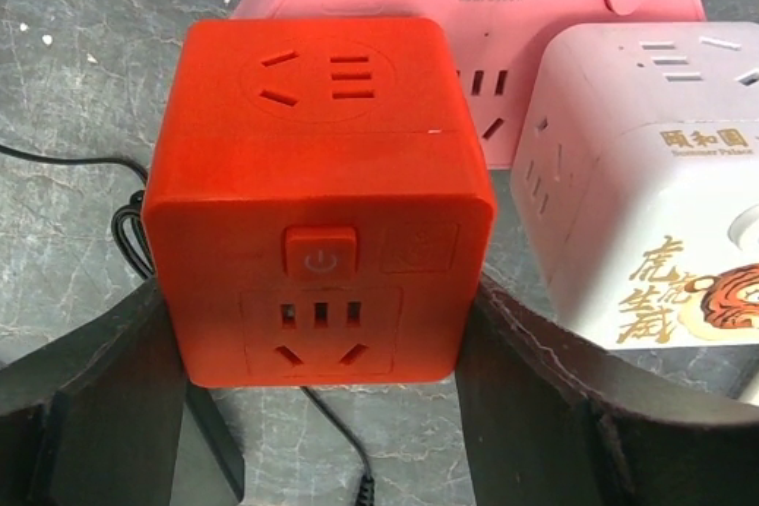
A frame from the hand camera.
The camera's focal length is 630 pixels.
[request] Which way would a fan aimed from the red cube socket at the white charger push the air, right or left as seen by the camera?
[reply] Right
[request] Suppose someone at the camera is told the red cube socket is rightward of the white charger. Were they told the truth?
[reply] No
